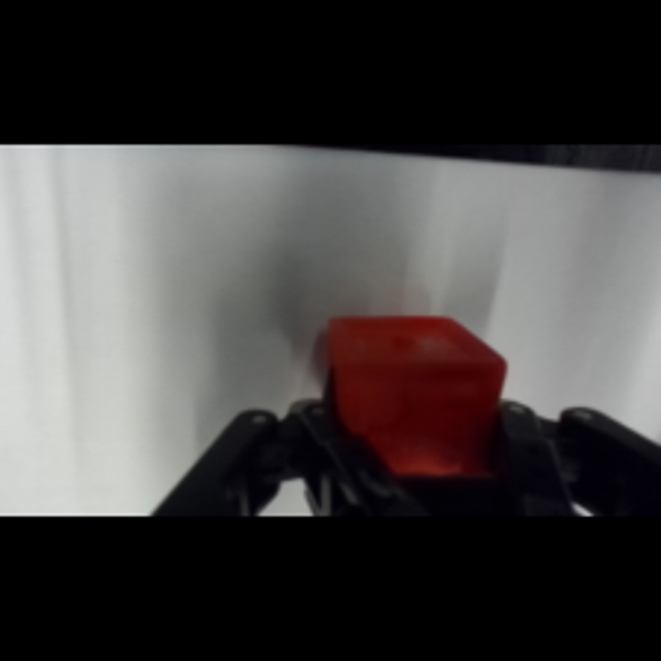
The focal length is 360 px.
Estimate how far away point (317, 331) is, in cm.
17.6
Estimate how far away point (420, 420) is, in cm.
11.4
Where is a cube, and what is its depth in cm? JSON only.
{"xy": [414, 390], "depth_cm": 11.3}
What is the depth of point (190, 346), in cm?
17.3
